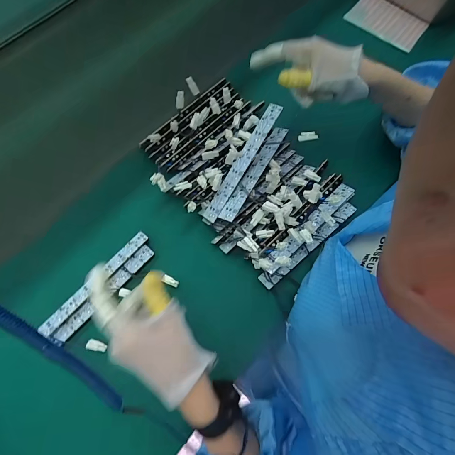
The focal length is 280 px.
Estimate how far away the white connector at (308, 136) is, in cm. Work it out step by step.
Edges: (297, 138), (318, 135)
True size ≈ 2.7 cm
Size in the image = √((318 − 297)² + (138 − 135)²) = 21 px
Depth = focal length × true size ÷ size in the image = 280 × 2.7 ÷ 21 = 36.0 cm
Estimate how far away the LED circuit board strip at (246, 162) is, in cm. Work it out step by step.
Edges: (277, 104), (207, 220)
True size ≈ 19.9 cm
Size in the image = √((277 − 207)² + (220 − 104)²) = 135 px
Depth = focal length × true size ÷ size in the image = 280 × 19.9 ÷ 135 = 41.3 cm
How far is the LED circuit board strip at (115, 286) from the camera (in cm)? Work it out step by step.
Edges: (151, 248), (57, 344)
True size ≈ 19.3 cm
Size in the image = √((151 − 57)² + (344 − 248)²) = 134 px
Depth = focal length × true size ÷ size in the image = 280 × 19.3 ÷ 134 = 40.3 cm
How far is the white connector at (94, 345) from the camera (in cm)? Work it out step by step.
Edges: (86, 343), (106, 349)
True size ≈ 2.9 cm
Size in the image = √((106 − 86)² + (349 − 343)²) = 21 px
Depth = focal length × true size ÷ size in the image = 280 × 2.9 ÷ 21 = 38.7 cm
